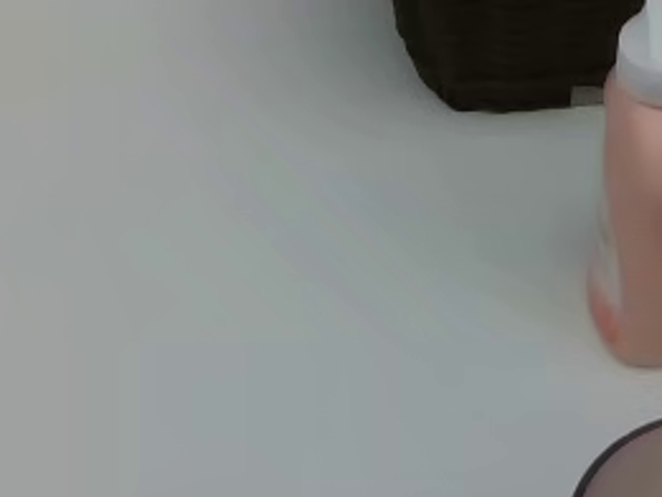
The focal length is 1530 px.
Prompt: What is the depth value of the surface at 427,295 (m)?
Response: 0.489 m

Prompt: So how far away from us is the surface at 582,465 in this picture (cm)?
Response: 44.1 cm

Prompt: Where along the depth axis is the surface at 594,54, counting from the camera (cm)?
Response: 51.6 cm

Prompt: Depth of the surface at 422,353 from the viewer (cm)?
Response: 47.3 cm

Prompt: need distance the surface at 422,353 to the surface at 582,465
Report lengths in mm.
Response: 63 mm

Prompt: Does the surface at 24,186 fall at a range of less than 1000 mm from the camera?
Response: Yes

